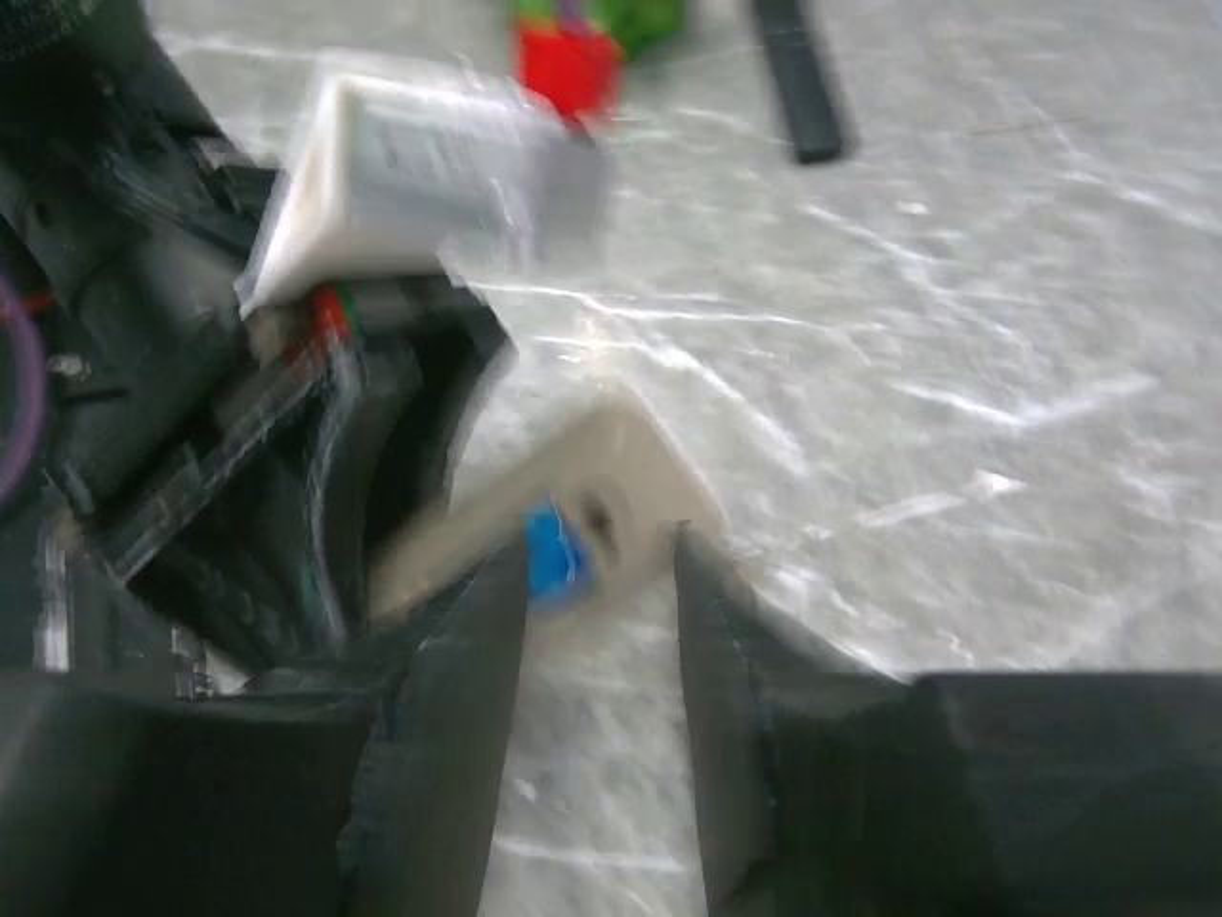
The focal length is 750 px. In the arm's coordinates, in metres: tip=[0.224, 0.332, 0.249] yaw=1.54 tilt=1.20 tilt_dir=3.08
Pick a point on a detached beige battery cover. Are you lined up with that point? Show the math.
Detached beige battery cover: at (621, 488)
Spot straight below the gripper: (595, 567)
Error right in the picture ≈ 0.005 m
Error up in the picture ≈ 0.017 m
Picture right, in the arm's axes = (cos(yaw), sin(yaw)) = (cos(1.54), sin(1.54)) = (0.031, 1.000)
Picture up, in the arm's axes = (-sin(yaw), cos(yaw)) = (-1.000, 0.031)
Move = error right × picture right + error up × picture up = 0.005 × (0.031, 1.000) + 0.017 × (-1.000, 0.031) = (-0.017, 0.006) m
Target = tip + move = (0.224, 0.332) + (-0.017, 0.006) = (0.207, 0.338) m
Distance to move = √((-0.017)² + 0.006²) = 0.018 m
Lined up (within 0.02 m)? 0.018 < 0.02, so yes
